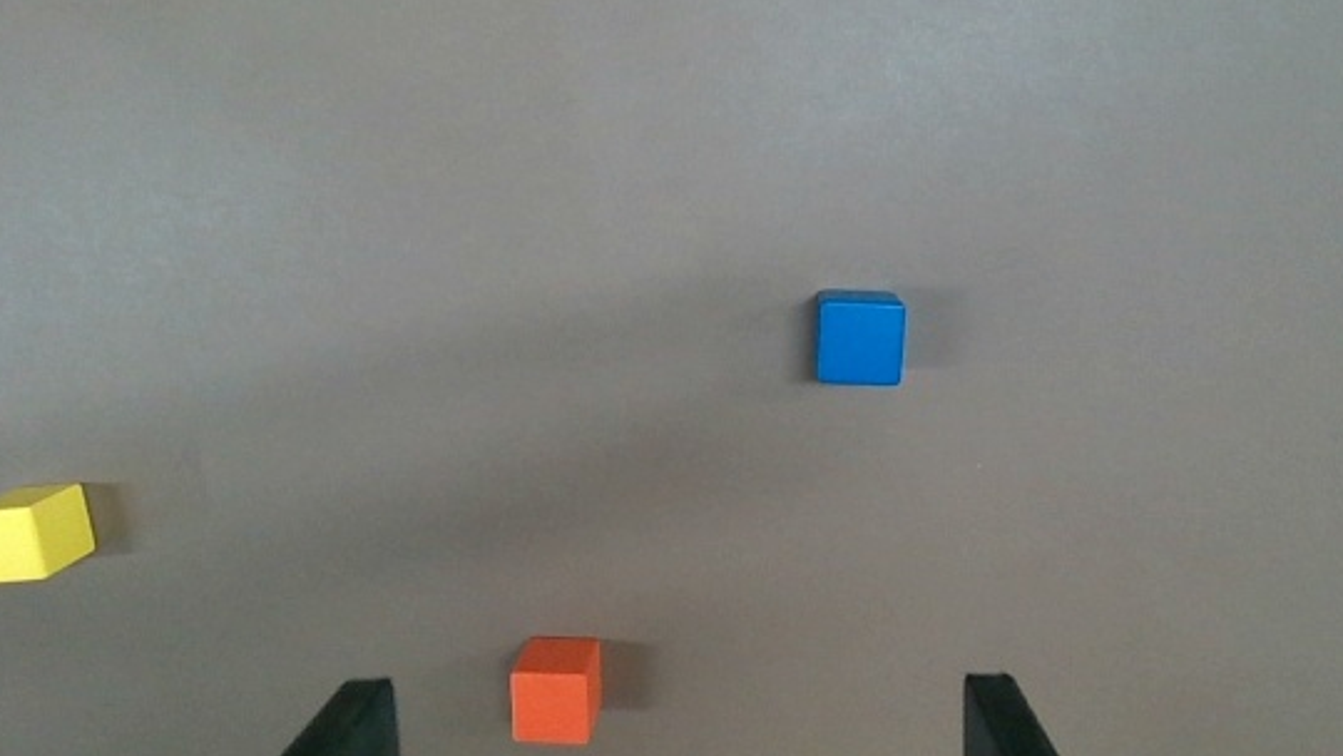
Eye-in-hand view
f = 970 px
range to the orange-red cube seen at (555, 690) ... 61.2cm
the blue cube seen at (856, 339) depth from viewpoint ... 56.2cm
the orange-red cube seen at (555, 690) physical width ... 6.1cm
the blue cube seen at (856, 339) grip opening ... 5.6cm
